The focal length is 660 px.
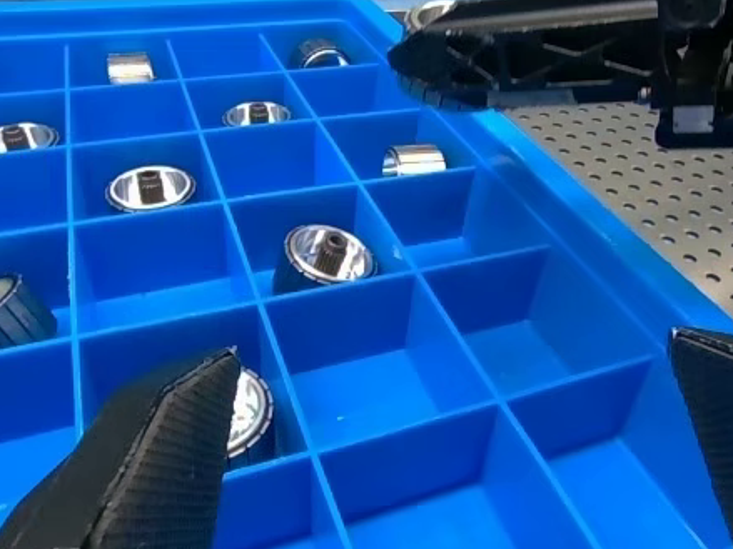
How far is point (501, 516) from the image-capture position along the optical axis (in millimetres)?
186

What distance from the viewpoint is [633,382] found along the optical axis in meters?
0.188

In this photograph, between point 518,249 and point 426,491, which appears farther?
point 518,249

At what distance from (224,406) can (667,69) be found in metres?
0.126

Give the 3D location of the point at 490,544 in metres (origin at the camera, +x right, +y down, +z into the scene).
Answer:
(0.035, 0.076, 0.182)

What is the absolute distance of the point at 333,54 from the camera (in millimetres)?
353

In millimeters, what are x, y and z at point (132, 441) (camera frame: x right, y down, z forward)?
(-25, 18, 73)

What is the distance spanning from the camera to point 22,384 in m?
0.185

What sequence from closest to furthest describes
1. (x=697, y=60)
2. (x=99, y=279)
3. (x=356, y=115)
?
(x=697, y=60) < (x=99, y=279) < (x=356, y=115)

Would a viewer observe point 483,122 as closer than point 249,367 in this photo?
No

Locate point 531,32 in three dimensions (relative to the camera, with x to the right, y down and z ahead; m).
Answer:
(0.042, -0.061, 0.163)

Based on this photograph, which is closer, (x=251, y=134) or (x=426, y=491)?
(x=426, y=491)

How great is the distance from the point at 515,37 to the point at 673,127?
0.153 feet

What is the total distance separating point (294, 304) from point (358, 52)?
0.201 m

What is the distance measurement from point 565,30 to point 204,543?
13.8cm

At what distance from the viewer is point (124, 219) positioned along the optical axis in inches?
8.88

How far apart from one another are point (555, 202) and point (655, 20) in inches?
3.23

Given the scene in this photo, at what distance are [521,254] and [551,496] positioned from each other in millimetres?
87

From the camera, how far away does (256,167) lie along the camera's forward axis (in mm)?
287

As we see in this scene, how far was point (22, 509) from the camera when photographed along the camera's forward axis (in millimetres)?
66

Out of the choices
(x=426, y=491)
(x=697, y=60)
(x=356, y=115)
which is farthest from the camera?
(x=356, y=115)

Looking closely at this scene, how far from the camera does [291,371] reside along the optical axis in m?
0.222

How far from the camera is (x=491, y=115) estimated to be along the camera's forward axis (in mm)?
262
